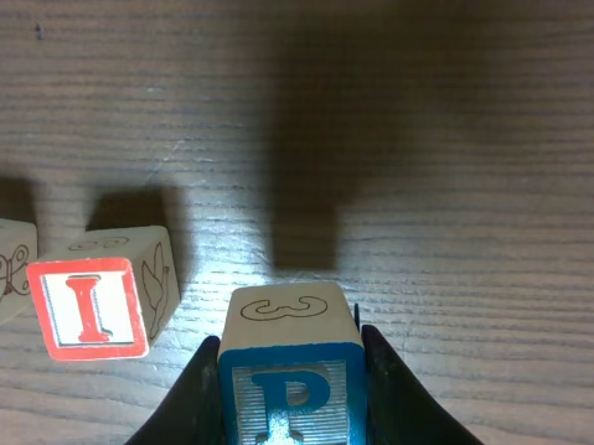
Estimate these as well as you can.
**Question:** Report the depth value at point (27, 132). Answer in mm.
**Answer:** 125

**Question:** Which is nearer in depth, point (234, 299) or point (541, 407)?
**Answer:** point (234, 299)

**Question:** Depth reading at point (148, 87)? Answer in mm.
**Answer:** 121

